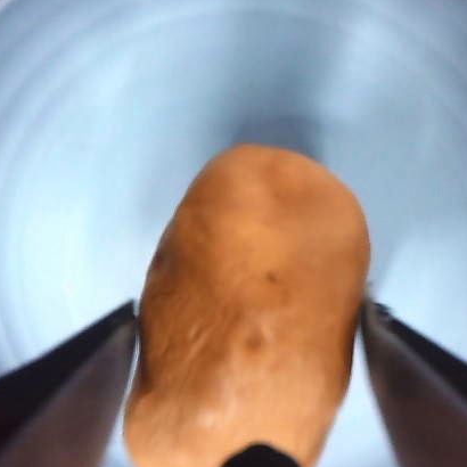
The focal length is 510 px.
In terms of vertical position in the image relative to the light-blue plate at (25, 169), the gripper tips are further down.
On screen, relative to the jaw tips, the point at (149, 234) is higher.
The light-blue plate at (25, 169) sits 8 cm from the gripper's fingertips.
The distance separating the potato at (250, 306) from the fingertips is 3 cm.
